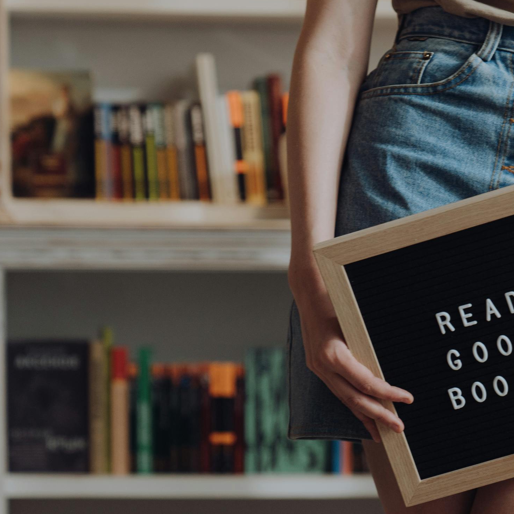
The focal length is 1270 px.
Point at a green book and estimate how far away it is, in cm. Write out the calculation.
Pixel: (143, 413)
Edge pixels: (142, 346), (145, 472)
Span in the image = sqrt((145 - 142)**2 + (472 - 346)**2) = 126 px
Actual span ~ 19.6 cm
Distance from the camera = focal length * actual span / span in the image = 1270 * 19.6 / 126 = 197.6 cm
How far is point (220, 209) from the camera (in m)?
1.997
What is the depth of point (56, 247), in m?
1.876
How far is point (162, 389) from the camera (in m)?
1.982
